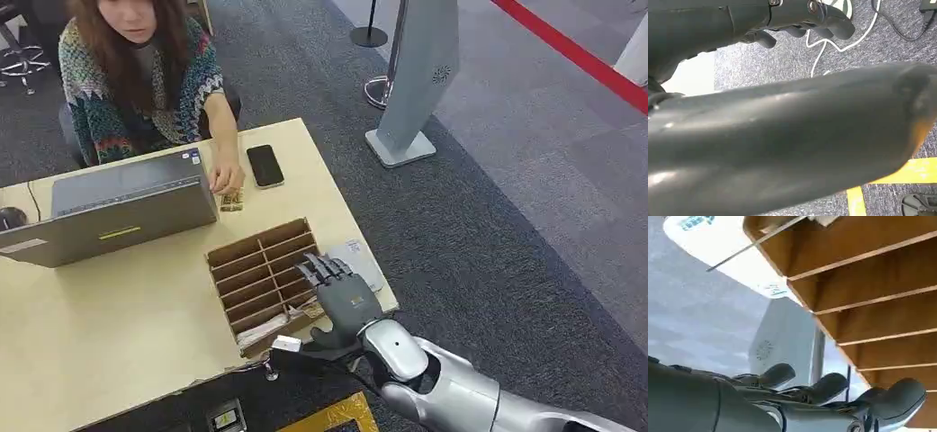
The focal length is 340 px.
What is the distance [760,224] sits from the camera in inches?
6.57

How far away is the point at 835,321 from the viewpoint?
0.20 m

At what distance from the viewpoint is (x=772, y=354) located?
1.44 m

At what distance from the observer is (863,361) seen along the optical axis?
0.21 metres

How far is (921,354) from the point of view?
186mm

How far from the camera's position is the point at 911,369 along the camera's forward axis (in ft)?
0.69
